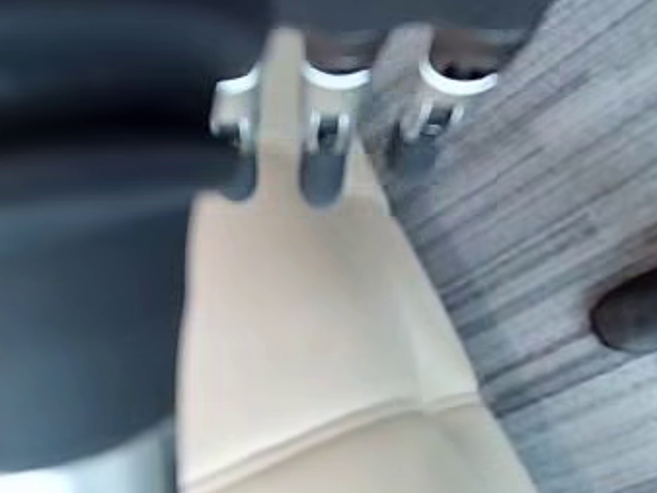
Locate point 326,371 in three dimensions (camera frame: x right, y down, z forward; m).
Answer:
(-0.001, 0.067, 0.314)

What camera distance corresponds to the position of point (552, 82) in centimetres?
64.0

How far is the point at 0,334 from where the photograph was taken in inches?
1.44

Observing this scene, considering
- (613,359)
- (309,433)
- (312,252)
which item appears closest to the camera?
(309,433)

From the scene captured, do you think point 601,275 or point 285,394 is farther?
point 601,275

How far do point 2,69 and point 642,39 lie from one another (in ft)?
2.17

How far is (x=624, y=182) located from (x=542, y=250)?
0.09 metres

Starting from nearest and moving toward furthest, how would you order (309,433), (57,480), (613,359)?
(57,480) < (309,433) < (613,359)

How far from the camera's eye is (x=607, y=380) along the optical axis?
581 millimetres

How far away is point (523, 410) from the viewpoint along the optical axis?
1.995ft

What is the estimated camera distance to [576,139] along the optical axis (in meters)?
0.62

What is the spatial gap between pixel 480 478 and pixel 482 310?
279 millimetres

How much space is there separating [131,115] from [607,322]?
592 millimetres

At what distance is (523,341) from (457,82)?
20.36 inches

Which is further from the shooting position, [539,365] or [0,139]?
[539,365]

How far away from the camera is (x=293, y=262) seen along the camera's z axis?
0.35 m

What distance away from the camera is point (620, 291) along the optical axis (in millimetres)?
576

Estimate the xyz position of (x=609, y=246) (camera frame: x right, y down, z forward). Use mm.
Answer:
(255, 4, 599)

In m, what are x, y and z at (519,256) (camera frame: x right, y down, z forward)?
(0.186, 0.013, 0.629)

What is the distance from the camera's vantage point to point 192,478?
0.29 metres

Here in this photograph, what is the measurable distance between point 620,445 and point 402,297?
0.28m

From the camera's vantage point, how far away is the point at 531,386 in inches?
23.94

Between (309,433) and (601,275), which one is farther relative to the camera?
(601,275)
